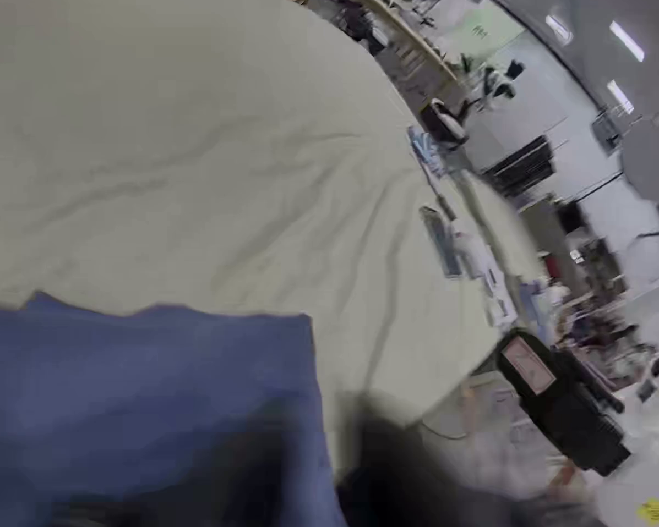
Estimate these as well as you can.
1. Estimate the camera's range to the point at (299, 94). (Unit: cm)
Close to 46.3 cm.
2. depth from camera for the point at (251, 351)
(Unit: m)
Roughly 0.218 m.
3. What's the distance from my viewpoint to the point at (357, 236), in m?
It's roughly 0.385 m from the lens.
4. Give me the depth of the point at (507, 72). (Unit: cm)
About 310.0 cm.
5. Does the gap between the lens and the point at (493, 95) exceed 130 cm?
Yes
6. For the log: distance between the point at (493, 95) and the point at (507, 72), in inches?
Best guess: 16.5 in.
